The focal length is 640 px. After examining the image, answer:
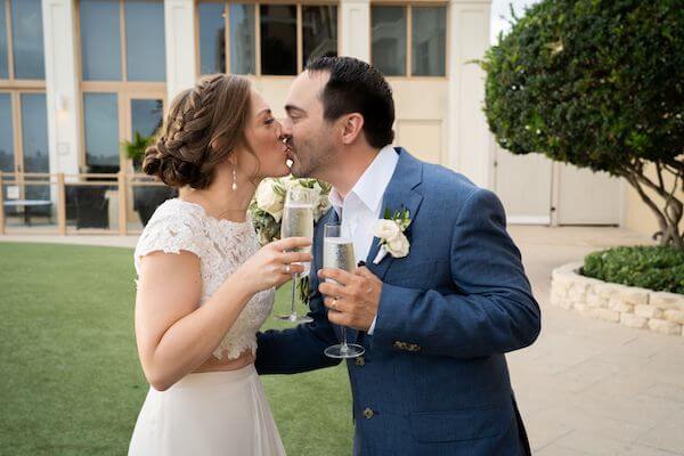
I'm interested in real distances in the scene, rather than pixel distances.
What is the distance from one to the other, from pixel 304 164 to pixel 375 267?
0.53 m

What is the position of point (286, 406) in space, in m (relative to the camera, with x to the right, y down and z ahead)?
(-0.42, 1.34, 4.83)

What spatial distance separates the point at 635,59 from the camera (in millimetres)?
6816

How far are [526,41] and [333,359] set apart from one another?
260 inches

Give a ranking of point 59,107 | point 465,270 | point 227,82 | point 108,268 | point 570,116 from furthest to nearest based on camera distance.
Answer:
point 59,107 → point 108,268 → point 570,116 → point 227,82 → point 465,270

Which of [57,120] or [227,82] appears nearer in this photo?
[227,82]

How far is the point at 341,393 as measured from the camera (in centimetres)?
512

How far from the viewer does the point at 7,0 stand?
17.8 m

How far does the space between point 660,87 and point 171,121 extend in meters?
6.19

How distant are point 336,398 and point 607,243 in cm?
1076

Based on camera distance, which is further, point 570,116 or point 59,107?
point 59,107

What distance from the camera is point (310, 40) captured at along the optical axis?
1836 cm

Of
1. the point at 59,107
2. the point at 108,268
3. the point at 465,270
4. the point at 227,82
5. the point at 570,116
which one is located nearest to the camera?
the point at 465,270

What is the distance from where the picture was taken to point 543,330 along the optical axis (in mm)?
6988

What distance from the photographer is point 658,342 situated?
21.2ft

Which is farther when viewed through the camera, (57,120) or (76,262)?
(57,120)

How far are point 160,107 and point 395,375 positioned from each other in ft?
57.1

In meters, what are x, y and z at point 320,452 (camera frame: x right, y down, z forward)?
(-0.13, 1.41, 4.04)

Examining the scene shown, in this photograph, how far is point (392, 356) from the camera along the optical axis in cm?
202

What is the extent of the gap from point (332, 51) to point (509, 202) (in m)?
6.62

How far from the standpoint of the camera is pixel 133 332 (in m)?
6.77

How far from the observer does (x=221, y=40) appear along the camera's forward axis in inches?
720

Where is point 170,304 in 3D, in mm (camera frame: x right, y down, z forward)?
(-521, 234, 1949)
